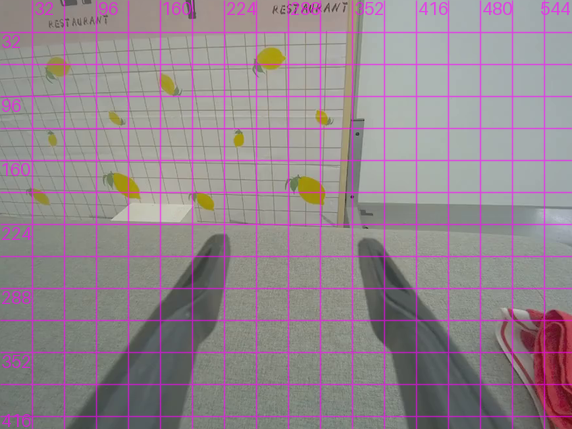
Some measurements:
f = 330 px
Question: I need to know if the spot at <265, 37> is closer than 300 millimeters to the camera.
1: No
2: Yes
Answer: 1

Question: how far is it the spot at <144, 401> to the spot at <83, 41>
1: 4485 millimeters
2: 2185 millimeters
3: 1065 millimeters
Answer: 3

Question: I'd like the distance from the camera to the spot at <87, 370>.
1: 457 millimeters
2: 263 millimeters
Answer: 2

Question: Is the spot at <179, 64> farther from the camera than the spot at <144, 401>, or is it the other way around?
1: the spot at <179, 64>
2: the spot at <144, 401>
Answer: 1

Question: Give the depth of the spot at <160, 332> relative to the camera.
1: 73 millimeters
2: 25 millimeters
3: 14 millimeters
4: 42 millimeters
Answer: 1

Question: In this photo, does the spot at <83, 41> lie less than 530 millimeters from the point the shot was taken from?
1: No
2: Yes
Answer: 1

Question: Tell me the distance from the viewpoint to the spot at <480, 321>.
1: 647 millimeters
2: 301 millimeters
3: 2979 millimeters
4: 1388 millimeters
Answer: 2

